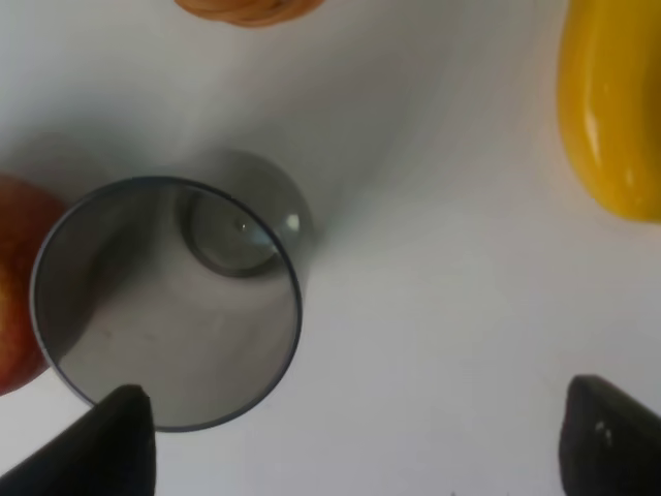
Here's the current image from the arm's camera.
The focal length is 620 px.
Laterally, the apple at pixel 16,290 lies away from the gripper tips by 9.9 cm left.
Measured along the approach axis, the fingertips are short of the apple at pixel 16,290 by 6.9 cm.
